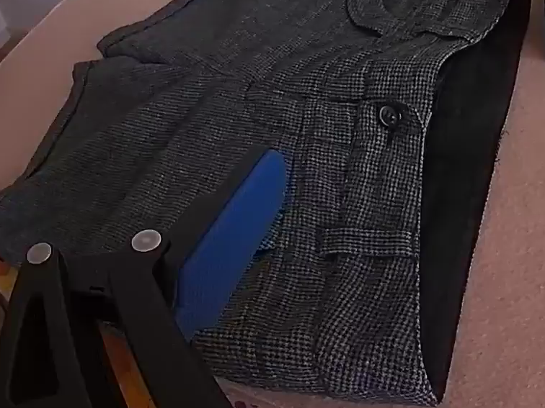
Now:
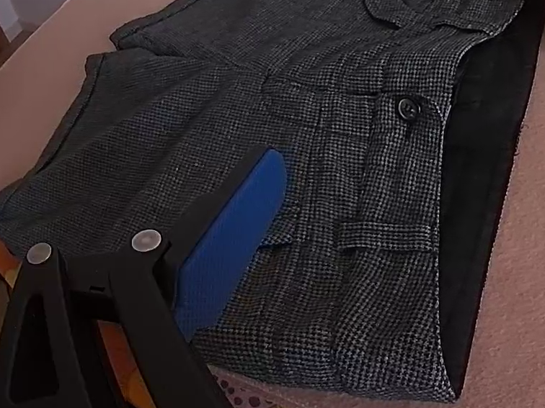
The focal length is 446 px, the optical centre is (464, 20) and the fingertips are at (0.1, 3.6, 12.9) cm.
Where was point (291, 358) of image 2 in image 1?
[274, 362]
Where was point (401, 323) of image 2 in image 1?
[382, 328]
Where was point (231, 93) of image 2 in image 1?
[215, 100]
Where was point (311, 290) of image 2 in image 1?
[294, 295]
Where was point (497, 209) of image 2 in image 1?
[477, 214]
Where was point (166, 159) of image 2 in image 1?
[151, 166]
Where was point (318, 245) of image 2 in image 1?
[301, 251]
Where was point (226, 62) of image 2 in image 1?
[210, 70]
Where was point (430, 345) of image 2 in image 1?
[410, 350]
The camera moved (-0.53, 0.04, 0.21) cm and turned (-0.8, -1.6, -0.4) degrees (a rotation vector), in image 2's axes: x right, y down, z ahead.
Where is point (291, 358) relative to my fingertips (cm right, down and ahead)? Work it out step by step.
Same point in image 1: (274, 362)
Lens distortion: too large to triangulate
Estimated depth ~ 14.8 cm
Right of the camera ~ -8.0 cm
Down from the camera ~ 15.5 cm
Offset = (right, down, depth) - fingertips = (-8.0, 15.5, 14.8) - (0.1, 3.6, 12.9) = (-8.1, 11.9, 1.9) cm
Would the fingertips close on that exact spot? no
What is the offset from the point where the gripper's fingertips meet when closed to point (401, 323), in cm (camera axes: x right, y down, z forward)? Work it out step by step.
Same point in image 1: (382, 328)
Lens distortion: too large to triangulate
Estimated depth ~ 16.9 cm
Right of the camera ~ -2.9 cm
Down from the camera ~ 14.0 cm
Offset = (right, down, depth) - fingertips = (-2.9, 14.0, 16.9) - (0.1, 3.6, 12.9) = (-3.0, 10.4, 4.0) cm
Would the fingertips close on that exact spot? no
